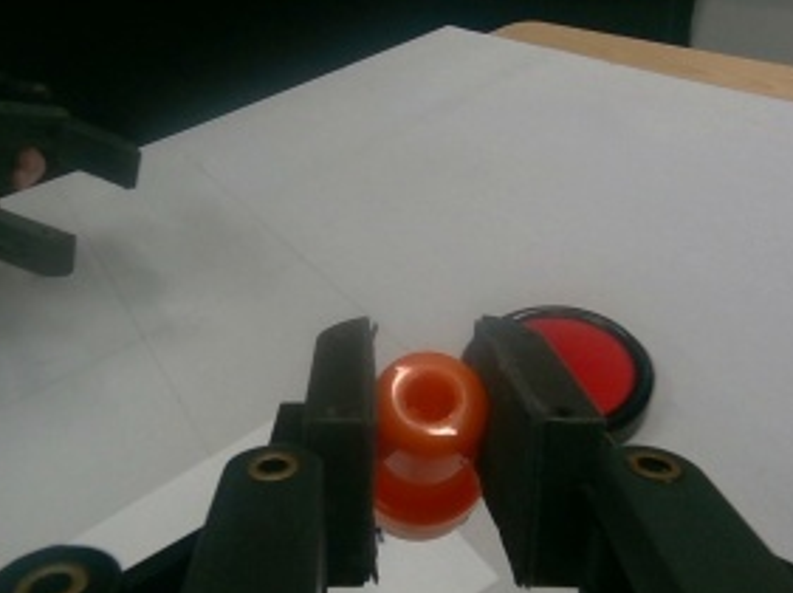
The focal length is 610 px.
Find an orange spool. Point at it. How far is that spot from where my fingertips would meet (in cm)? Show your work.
Where the fingertips would meet: at (419, 382), depth ≈ 11.2 cm
Orange spool: at (433, 399), depth ≈ 9.6 cm
Forward = object depth - fingertip depth = 9.6 - 11.2 = -1.6 cm
Right of the fingertips ≈ 0.1 cm
Down from the fingertips ≈ 0.2 cm
Distance = √(forward² + right² + down²) = √((-1.6)² + 0.1² + 0.2²) = 1.6 cm
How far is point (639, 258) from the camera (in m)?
0.28
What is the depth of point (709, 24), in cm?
156.6
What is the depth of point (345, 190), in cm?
38.3
